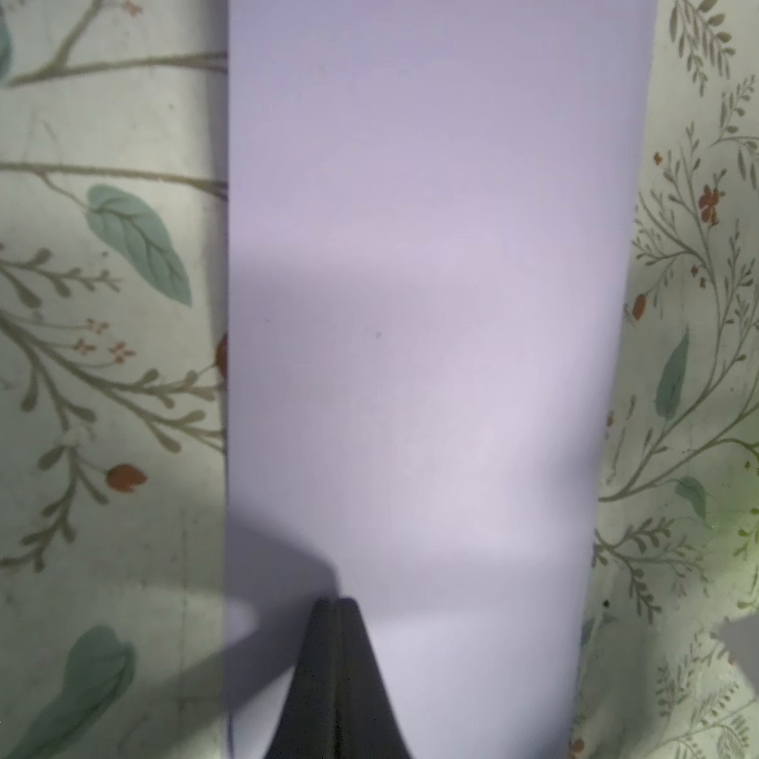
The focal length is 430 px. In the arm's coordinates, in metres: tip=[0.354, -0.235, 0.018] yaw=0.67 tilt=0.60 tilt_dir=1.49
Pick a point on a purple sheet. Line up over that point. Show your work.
Purple sheet: pixel (435, 130)
Spot straight below the gripper: (324, 609)
Offset right in the image ~ 0.018 m
Offset up in the image ~ 0.098 m
Image right, in the arm's axes = (cos(yaw), sin(yaw)) = (cos(0.67), sin(0.67)) = (0.784, 0.621)
Image up, in the arm's axes = (-sin(yaw), cos(yaw)) = (-0.621, 0.784)
Move = offset right * image right + offset up * image up = 0.018 * (0.784, 0.621) + 0.098 * (-0.621, 0.784) = (-0.047, 0.088) m
Target = tip + move = (0.354, -0.235) + (-0.047, 0.088) = (0.307, -0.147) m
Length of the move = sqrt((-0.047)**2 + 0.088**2) = 0.100 m
Already lined up (within 0.02 m)? 0.100 >= 0.02, so no
